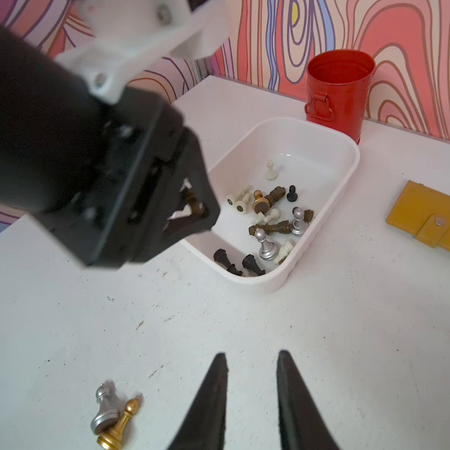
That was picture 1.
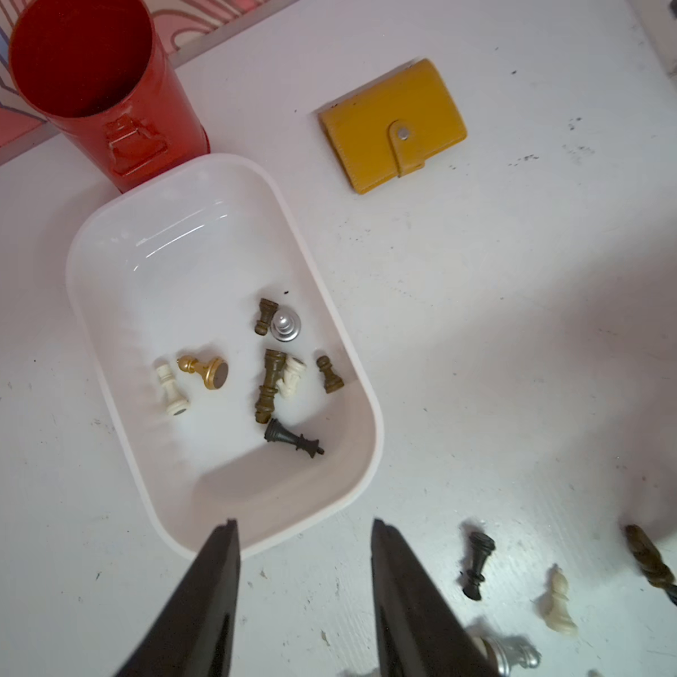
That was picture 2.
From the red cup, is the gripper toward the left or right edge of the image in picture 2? right
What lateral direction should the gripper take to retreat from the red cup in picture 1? left
